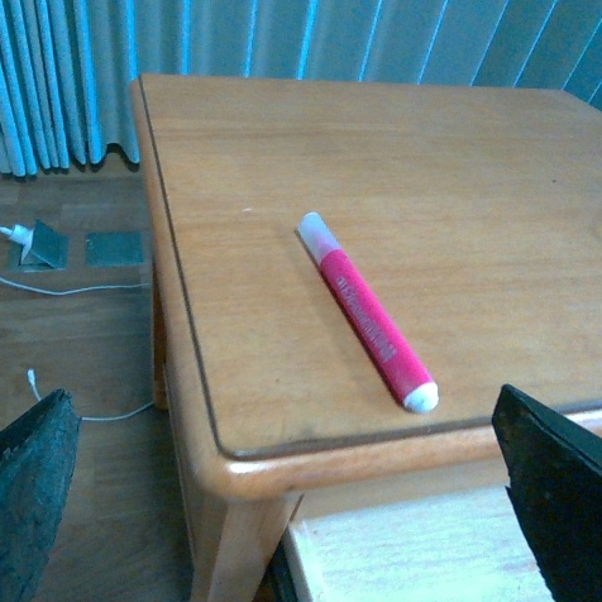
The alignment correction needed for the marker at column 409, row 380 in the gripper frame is 6.8 centimetres right and 7.0 centimetres down.
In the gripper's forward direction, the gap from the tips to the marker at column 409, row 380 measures 9.7 centimetres.
